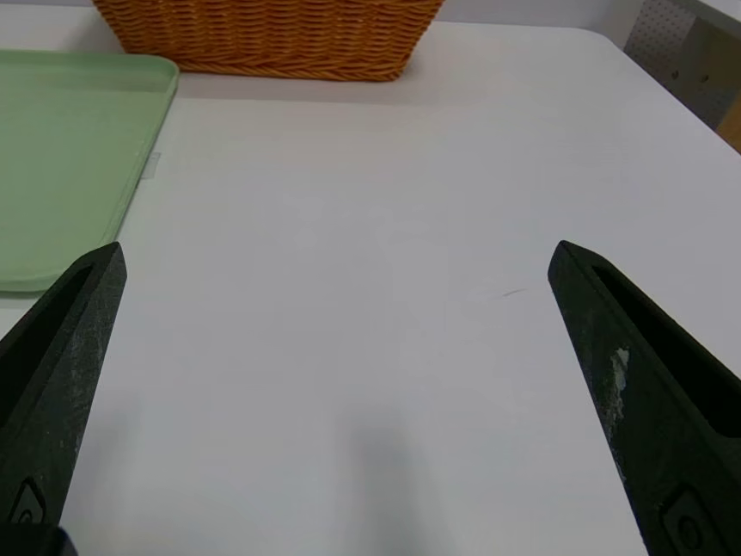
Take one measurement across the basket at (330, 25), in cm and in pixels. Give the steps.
Actual span ≈ 24.1 cm
Edge pixels: (110, 25), (427, 25)
Span in the image = 427 − 110 = 317 px
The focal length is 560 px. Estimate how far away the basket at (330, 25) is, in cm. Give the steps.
Depth = focal length × actual span ÷ span in the image = 560 × 24.1 ÷ 317 = 42.6 cm
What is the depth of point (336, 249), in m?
0.294
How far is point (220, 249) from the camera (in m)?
0.291
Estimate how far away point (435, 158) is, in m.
0.368
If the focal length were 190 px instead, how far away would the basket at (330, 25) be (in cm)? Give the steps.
Depth = focal length × actual span ÷ span in the image = 190 × 24.1 ÷ 317 = 14.4 cm
